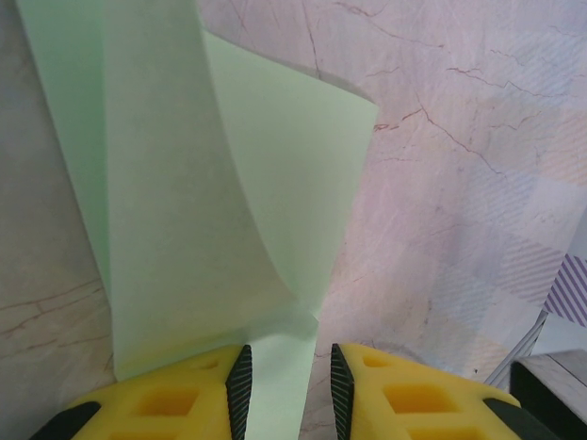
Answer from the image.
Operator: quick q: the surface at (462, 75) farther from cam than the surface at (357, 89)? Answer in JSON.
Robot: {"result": true}
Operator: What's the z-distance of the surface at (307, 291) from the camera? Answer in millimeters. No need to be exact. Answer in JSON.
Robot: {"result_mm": 103}
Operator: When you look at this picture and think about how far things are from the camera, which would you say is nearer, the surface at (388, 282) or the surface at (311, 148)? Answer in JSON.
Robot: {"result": "surface at (311, 148)"}
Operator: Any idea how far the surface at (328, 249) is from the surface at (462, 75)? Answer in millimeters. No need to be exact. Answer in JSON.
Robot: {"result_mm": 72}
